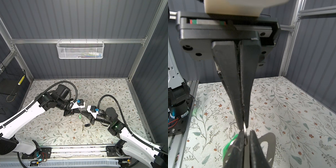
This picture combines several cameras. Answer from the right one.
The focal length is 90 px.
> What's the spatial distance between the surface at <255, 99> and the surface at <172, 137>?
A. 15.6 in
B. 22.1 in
A.
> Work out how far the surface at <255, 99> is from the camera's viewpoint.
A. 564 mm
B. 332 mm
A.
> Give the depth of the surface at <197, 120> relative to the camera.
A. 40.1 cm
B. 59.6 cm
A.
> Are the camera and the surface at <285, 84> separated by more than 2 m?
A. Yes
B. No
B.
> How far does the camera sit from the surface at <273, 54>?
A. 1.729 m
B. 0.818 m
B.
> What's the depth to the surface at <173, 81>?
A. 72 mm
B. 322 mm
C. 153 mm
B.
